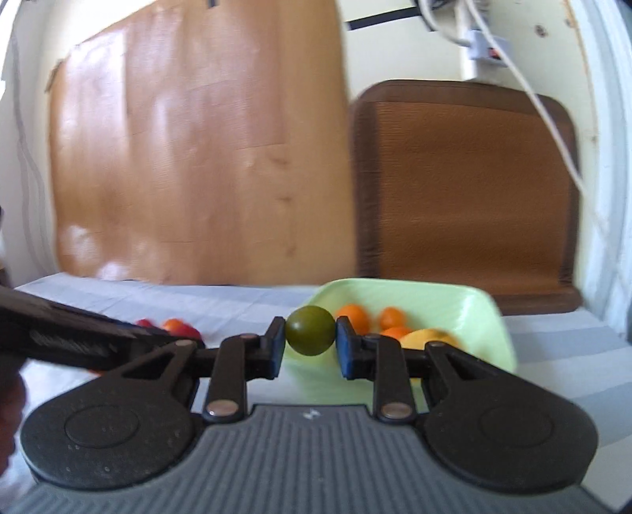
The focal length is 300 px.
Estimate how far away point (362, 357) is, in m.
0.094
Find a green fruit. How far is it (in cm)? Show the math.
Location: (310, 327)
Opposite edges: (310, 305), (310, 355)
Size in pixels = 355 - 305 = 50 px
Actual size ≈ 2.4 cm
Distance from the camera = focal length · actual size / size in pixels = 300 · 2.4 / 50 = 14.4 cm
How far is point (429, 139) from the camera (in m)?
0.342
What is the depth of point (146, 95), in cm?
42.7
